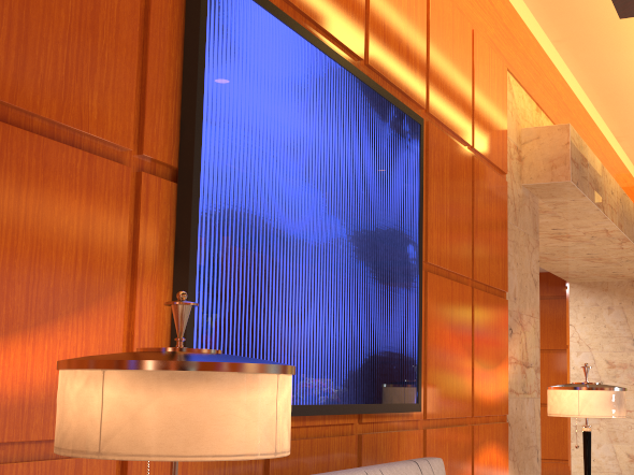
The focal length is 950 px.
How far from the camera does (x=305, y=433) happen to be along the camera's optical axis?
3638 mm

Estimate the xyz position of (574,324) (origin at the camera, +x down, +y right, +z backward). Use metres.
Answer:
(1.16, 3.45, -12.62)

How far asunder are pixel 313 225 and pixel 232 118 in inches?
25.5

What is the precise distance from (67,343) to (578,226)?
678cm

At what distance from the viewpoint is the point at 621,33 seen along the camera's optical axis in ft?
25.6

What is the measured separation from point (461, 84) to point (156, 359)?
13.8 ft

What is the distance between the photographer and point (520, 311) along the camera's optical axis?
6.71 meters

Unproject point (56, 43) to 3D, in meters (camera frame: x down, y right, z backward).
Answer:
(-0.50, -0.67, -2.48)

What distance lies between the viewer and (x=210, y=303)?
2.96m

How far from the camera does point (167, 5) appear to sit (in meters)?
2.93

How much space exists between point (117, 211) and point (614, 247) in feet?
26.0

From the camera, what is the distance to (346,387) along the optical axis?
12.5 feet

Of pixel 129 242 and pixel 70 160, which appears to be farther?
pixel 129 242

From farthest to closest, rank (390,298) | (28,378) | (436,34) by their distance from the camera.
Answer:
(436,34) → (390,298) → (28,378)

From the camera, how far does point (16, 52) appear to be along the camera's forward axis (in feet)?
7.71

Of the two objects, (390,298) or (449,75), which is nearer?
(390,298)

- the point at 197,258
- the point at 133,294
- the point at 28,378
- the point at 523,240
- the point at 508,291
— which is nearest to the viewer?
the point at 28,378

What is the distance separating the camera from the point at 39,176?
94.3 inches

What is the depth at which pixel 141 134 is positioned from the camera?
2795 mm

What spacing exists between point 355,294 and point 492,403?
2.25 metres

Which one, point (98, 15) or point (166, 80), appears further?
point (166, 80)

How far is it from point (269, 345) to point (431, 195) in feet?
6.48

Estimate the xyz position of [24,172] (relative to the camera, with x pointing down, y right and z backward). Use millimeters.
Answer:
(-158, -711, -2351)
